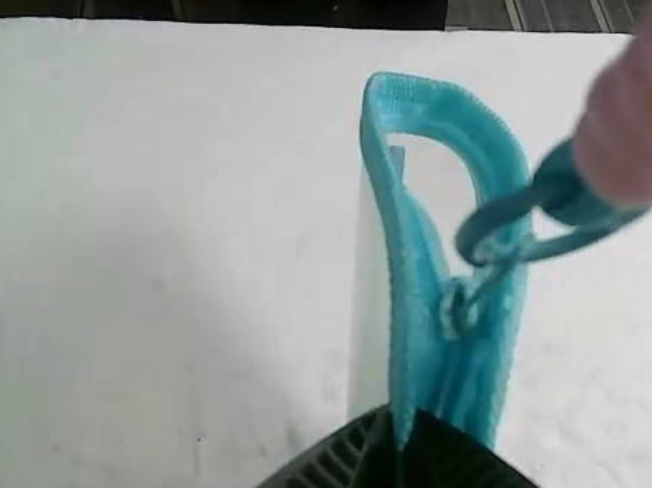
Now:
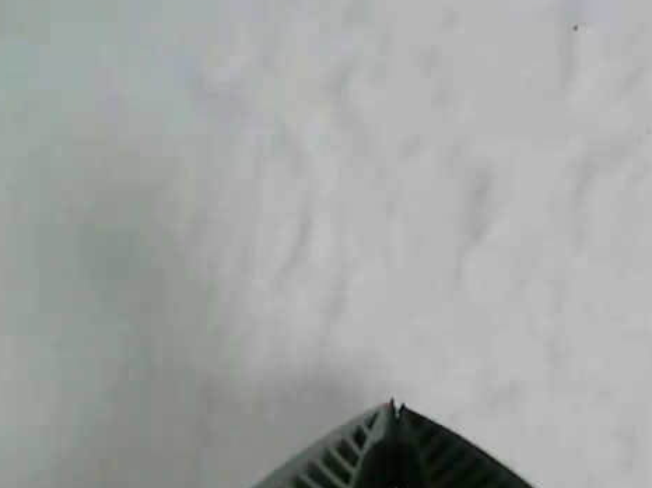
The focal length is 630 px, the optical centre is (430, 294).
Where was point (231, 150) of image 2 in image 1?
out of view
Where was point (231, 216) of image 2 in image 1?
out of view
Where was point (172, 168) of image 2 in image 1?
out of view
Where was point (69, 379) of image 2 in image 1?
out of view
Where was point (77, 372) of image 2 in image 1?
out of view
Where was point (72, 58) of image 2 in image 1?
out of view
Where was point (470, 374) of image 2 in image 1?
out of view
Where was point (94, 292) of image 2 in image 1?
out of view
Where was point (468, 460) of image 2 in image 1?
on the gripper
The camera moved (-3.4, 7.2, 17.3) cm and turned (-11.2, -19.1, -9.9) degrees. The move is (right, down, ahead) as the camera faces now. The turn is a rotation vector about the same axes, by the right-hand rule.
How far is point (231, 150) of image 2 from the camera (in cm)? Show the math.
Match in image 1: out of view, so can't triangulate
Depth by eye ≈ 17.2 cm
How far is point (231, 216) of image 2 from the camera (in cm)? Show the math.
Match in image 1: out of view, so can't triangulate
Depth by eye ≈ 16.8 cm
